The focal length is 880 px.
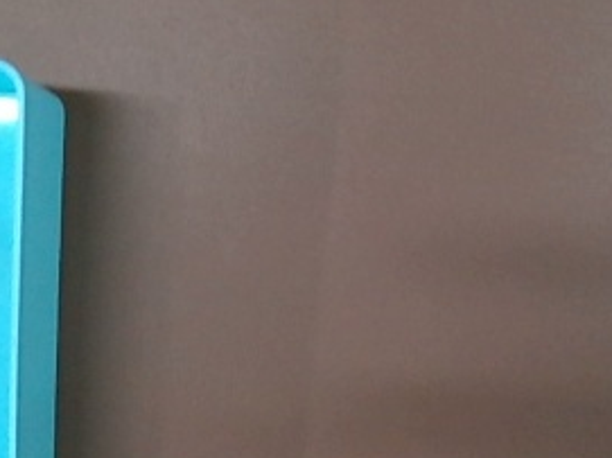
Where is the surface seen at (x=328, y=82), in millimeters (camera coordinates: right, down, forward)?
(13, -85, 532)

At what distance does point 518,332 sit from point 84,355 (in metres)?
0.27

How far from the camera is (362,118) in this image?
0.53 m

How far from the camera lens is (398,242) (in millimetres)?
538

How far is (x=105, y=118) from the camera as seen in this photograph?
0.54m

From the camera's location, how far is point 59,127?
526mm

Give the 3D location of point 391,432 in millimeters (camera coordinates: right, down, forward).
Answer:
(55, 130, 547)

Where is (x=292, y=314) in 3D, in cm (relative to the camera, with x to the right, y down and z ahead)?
(-0.8, 5.4, 54.3)

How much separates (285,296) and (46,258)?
0.472 feet

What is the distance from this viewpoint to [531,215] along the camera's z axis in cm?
53.5

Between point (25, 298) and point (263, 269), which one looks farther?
point (263, 269)

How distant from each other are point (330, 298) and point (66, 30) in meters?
0.22

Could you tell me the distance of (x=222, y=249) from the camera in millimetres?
541

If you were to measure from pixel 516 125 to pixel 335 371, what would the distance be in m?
0.18

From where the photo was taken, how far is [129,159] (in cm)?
53.8

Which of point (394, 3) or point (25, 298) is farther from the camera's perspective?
point (394, 3)

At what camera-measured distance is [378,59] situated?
0.53m

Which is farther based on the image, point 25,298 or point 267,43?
point 267,43

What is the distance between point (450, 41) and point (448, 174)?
0.08 metres

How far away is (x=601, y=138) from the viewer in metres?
0.53

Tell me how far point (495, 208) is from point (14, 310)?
0.28 m
